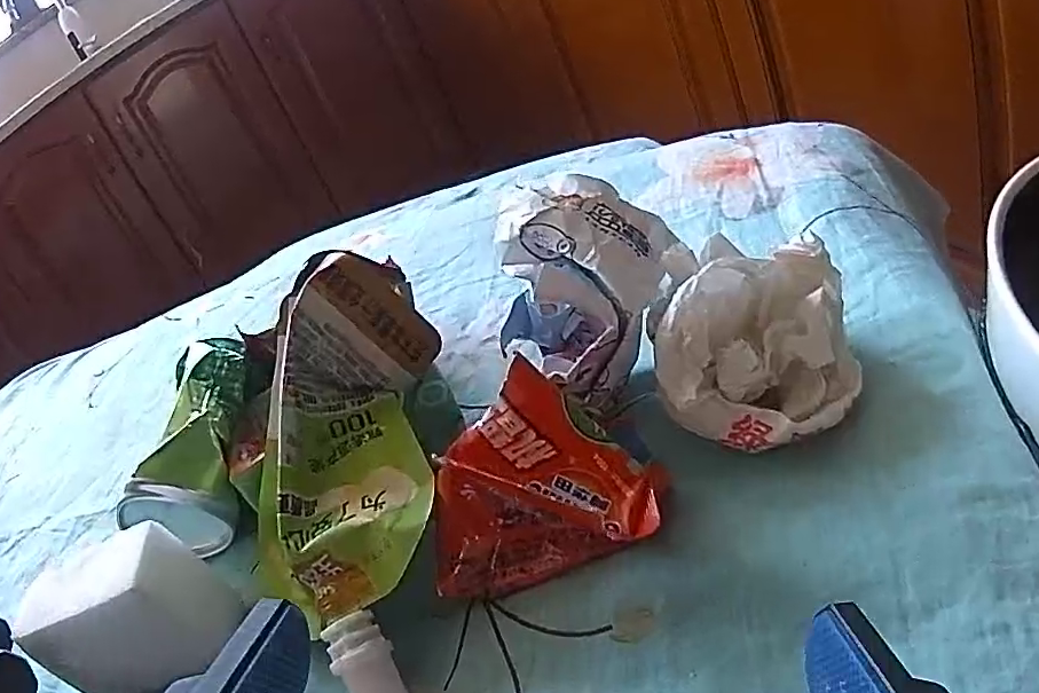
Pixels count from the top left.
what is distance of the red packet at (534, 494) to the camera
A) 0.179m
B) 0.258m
A
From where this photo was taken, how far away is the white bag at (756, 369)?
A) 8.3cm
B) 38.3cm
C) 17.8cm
C
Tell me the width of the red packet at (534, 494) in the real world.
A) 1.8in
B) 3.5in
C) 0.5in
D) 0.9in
A
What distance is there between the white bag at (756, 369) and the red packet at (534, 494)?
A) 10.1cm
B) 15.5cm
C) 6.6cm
C
